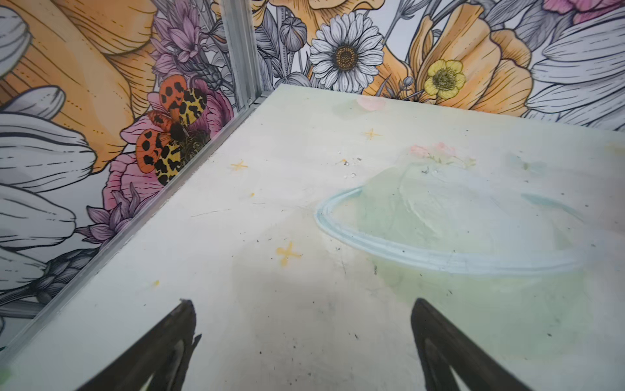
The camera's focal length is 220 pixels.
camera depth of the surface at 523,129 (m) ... 0.340
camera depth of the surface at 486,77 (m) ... 0.344
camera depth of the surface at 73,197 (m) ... 0.221
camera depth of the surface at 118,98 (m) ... 0.243
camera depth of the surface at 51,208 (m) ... 0.207
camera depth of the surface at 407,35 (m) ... 0.342
